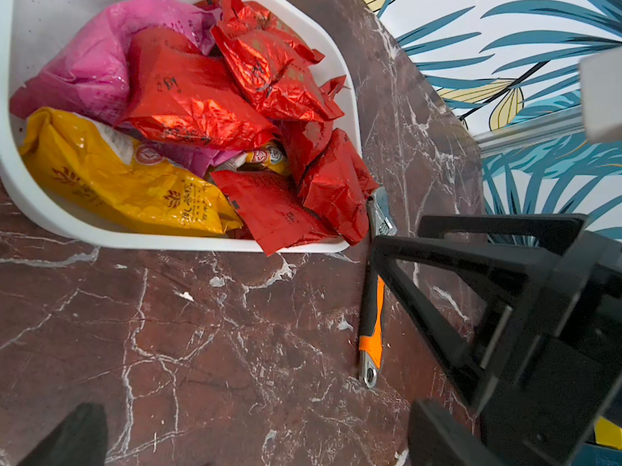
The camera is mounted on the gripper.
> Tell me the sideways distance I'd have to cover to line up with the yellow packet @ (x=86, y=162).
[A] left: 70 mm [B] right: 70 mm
[A]
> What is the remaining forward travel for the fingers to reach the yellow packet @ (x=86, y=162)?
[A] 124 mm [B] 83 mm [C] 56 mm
[B]
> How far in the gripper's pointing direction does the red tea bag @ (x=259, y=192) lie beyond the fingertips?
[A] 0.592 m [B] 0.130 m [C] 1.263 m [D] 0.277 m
[B]
